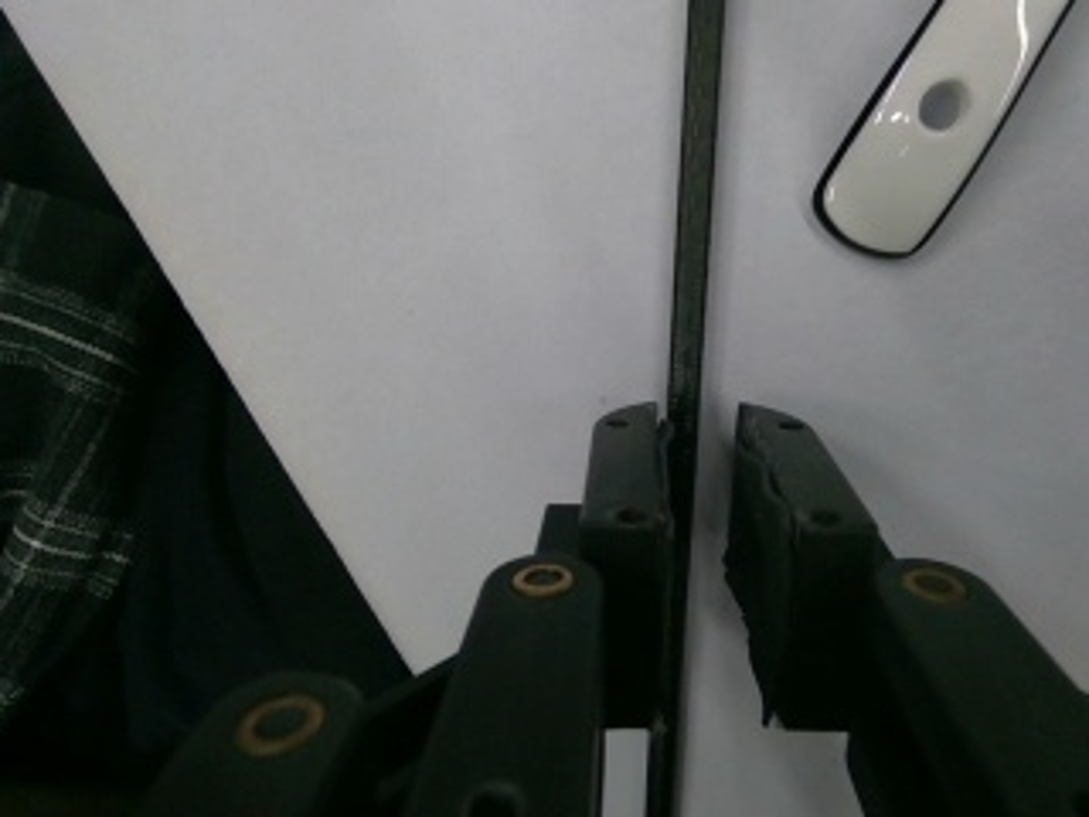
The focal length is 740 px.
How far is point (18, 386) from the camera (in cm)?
19.4
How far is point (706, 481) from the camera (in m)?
0.097
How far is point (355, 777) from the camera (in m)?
0.051
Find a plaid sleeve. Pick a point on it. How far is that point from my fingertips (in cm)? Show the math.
Where the fingertips would meet: at (680, 452), depth ≈ 11.2 cm
Plaid sleeve: at (35, 291), depth ≈ 19.2 cm
Forward = object depth - fingertip depth = 19.2 - 11.2 = 8.0 cm
Right of the fingertips ≈ -16.2 cm
Down from the fingertips ≈ -3.7 cm
Distance = √(forward² + right² + down²) = √(8.0² + (-16.2)² + (-3.7)²) = 18.4 cm
